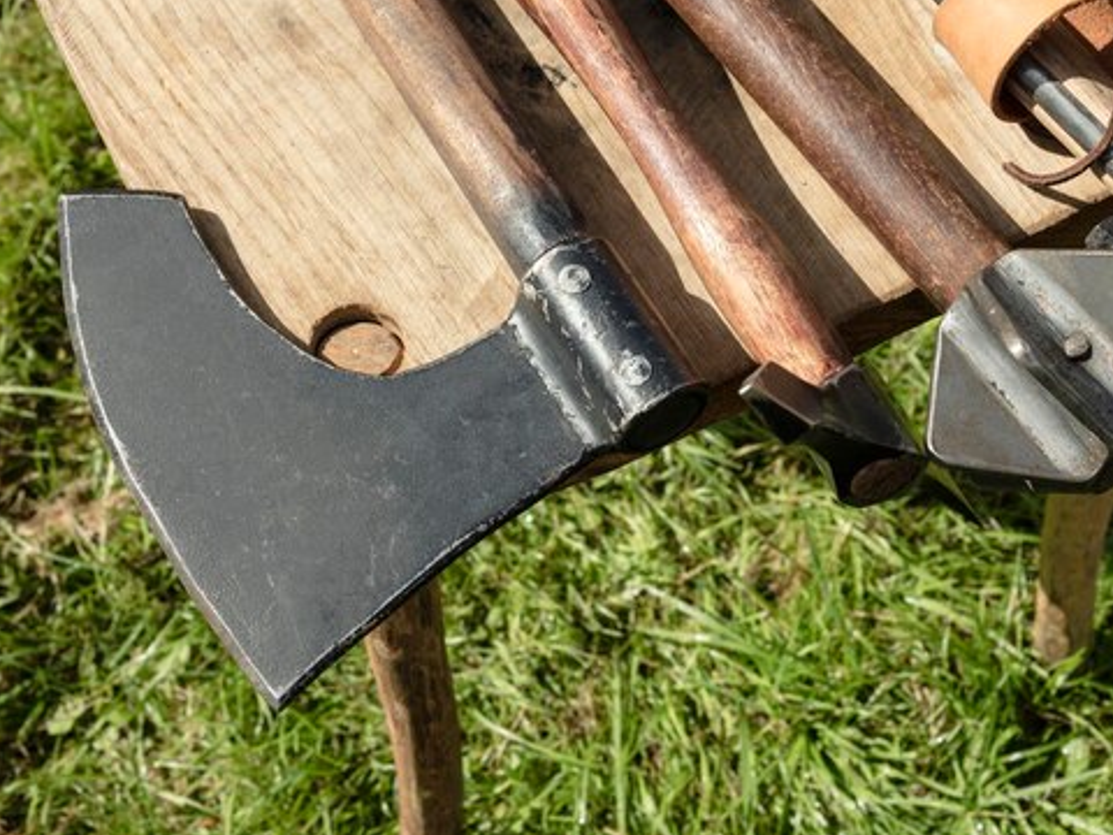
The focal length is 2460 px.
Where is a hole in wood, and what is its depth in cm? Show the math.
Position in the image: (360, 342)
Edge pixels: (316, 330), (402, 356)
Apparent size = √((402 − 316)² + (356 − 330)²) = 90 px
Actual size ≈ 3.1 cm
Depth = focal length × actual size / apparent size = 2460 × 3.1 / 90 = 84.7 cm
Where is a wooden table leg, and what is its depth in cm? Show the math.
Position in the image: (1070, 571)
Edge pixels: (1053, 662), (1084, 495)
Apparent size = √((1084 − 1053)² + (662 − 495)²) = 170 px
Actual size ≈ 7.8 cm
Depth = focal length × actual size / apparent size = 2460 × 7.8 / 170 = 112.9 cm
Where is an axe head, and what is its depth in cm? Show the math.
Position in the image: (330, 439)
Edge pixels: (98, 420), (678, 434)
Apparent size = √((678 − 98)² + (434 − 420)²) = 580 px
Actual size ≈ 19.3 cm
Depth = focal length × actual size / apparent size = 2460 × 19.3 / 580 = 81.9 cm
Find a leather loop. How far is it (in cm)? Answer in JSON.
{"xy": [1009, 17], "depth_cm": 82.9}
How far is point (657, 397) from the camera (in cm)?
79.0
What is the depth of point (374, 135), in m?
0.89
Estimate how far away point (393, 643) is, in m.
0.95
